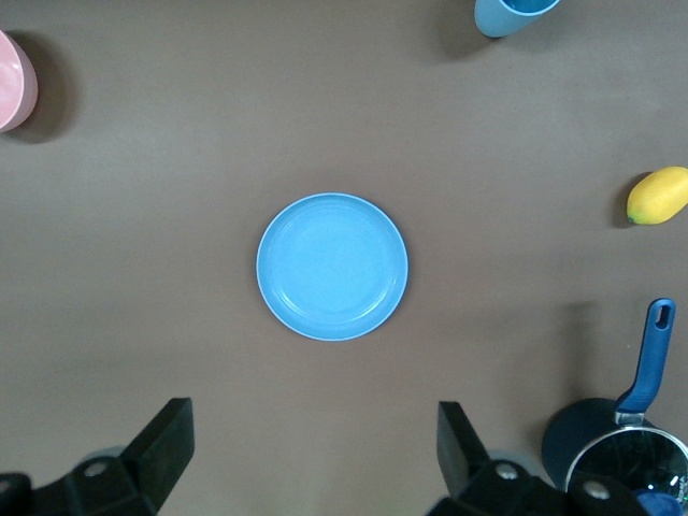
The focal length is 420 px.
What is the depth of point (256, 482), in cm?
62.6
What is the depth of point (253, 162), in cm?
54.2
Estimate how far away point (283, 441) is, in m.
0.61
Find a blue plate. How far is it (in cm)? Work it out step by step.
Position in the image: (332, 267)
Endpoints: (256, 267), (407, 267)
Span in pixels = 407 − 256 = 151 px
Real span ≈ 19.8 cm
Distance = focal length × real span / span in pixels = 420 × 19.8 / 151 = 55.1 cm
